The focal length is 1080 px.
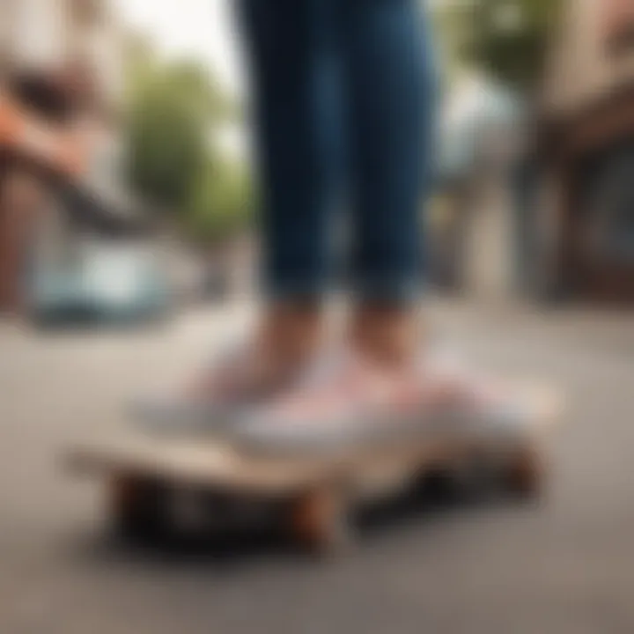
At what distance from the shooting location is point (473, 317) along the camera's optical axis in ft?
2.73

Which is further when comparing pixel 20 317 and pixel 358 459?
pixel 20 317

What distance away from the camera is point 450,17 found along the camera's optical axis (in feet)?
2.37

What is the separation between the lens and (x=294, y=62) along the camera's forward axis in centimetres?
60

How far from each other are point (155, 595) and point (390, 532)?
166mm

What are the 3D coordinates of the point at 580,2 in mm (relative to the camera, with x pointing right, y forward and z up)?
(193, 792, 230)

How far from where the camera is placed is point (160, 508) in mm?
612

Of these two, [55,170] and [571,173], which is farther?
[571,173]

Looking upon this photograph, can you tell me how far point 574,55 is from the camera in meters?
0.85

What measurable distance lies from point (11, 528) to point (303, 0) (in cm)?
33

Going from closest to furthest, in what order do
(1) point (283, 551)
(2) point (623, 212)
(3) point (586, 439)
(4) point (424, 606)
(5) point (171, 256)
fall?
1. (4) point (424, 606)
2. (1) point (283, 551)
3. (5) point (171, 256)
4. (3) point (586, 439)
5. (2) point (623, 212)

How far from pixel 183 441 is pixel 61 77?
224 millimetres

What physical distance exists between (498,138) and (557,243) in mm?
165

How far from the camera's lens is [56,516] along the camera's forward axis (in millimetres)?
611

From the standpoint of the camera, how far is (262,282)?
612 mm

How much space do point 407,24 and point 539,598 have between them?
0.33 metres

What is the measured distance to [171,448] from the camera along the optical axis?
0.58 meters

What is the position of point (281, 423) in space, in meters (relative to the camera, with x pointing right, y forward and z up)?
(-0.02, 0.56, -0.06)

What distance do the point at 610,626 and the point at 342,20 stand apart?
361mm

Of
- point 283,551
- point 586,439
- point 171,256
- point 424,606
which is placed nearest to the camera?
point 424,606

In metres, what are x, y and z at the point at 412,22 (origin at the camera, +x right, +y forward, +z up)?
(0.06, 0.63, 0.17)

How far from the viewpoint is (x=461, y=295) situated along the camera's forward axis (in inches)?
30.1

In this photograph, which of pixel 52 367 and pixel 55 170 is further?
pixel 52 367
